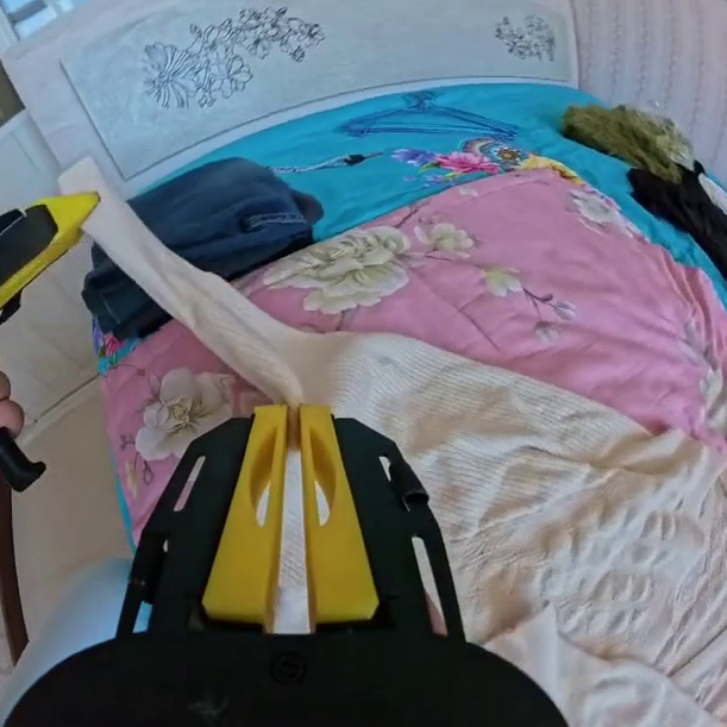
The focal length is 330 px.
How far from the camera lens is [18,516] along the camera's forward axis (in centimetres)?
74.3

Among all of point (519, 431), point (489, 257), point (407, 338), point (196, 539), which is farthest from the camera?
point (489, 257)

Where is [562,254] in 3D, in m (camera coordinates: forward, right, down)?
(0.376, 0.247, -0.137)

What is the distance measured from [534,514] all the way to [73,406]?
1.435 metres

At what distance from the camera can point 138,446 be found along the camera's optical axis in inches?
10.49

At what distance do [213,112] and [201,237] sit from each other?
500 millimetres

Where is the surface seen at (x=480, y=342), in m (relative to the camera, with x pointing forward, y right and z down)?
(0.308, 0.108, -0.021)

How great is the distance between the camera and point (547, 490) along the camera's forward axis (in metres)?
0.213

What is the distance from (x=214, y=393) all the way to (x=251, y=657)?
27.6 centimetres

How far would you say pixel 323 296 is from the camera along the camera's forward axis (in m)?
0.344

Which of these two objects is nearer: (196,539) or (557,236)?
(196,539)

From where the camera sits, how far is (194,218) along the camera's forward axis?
333 millimetres

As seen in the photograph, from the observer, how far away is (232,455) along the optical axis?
8.6 cm

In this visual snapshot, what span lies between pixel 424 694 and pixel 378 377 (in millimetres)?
239

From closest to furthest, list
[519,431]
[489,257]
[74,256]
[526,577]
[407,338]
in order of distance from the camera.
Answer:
[526,577], [519,431], [407,338], [489,257], [74,256]

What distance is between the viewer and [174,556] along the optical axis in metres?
0.055

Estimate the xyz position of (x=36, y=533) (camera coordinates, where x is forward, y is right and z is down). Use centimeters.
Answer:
(71.7, -117.0, 59.5)

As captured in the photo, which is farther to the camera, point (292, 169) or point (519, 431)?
point (292, 169)

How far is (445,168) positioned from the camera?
539 millimetres

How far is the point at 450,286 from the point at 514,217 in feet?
0.589

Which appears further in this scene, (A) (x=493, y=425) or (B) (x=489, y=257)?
(B) (x=489, y=257)

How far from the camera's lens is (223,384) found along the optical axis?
28.9 cm

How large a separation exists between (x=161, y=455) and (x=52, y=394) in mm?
1162
